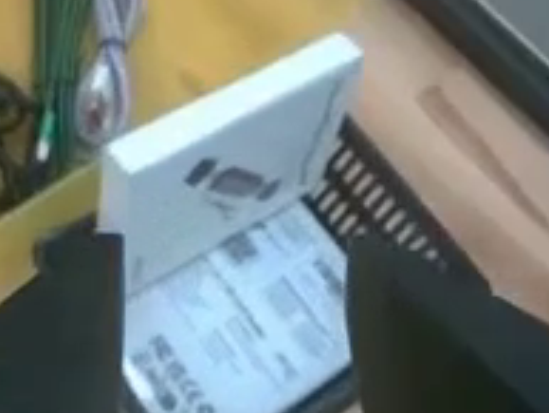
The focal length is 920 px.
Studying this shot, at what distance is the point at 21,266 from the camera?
38.1 centimetres

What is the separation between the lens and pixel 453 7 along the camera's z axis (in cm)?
52.7

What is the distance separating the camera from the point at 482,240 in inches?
18.72

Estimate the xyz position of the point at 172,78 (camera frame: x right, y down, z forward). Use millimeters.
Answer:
(-53, -65, 464)

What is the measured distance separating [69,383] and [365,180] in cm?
35.3

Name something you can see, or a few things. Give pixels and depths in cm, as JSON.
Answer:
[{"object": "white box", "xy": [220, 200], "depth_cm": 37.4}, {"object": "white stick", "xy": [115, 18], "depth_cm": 44.8}, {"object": "green stick", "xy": [58, 18], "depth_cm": 44.2}]

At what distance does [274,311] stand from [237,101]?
0.337 feet

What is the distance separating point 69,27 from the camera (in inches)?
17.36

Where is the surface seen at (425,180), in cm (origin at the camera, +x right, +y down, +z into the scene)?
(7.4, -1.4, 48.2)

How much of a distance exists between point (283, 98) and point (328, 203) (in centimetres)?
9.7

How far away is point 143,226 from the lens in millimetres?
345

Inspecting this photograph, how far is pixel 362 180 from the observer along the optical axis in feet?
1.38

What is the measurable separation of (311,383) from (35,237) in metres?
0.13

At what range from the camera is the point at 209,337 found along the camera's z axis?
0.39 m

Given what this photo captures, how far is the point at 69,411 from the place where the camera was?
7.2 cm
